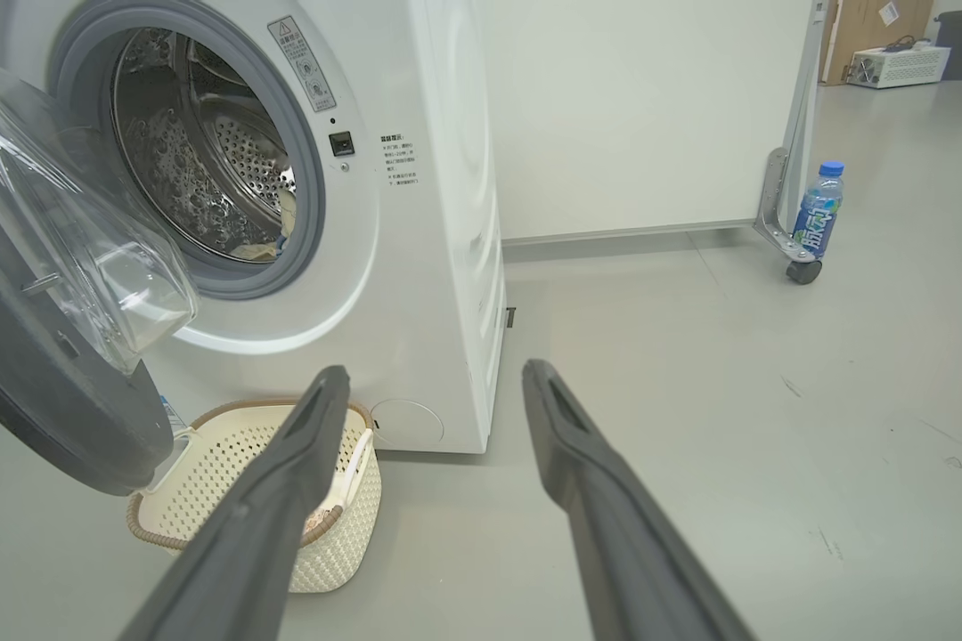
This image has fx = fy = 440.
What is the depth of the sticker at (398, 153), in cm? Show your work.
Actual span ~ 4.6 cm
Opposite edges: (396, 133), (403, 185)
Span in pixels = sqrt((403 - 396)**2 + (185 - 133)**2) = 52 px
Depth = focal length * actual span / span in pixels = 440 * 4.6 / 52 = 38.9 cm
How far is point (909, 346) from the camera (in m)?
0.68
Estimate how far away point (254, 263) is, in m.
0.59
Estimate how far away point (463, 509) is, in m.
0.59
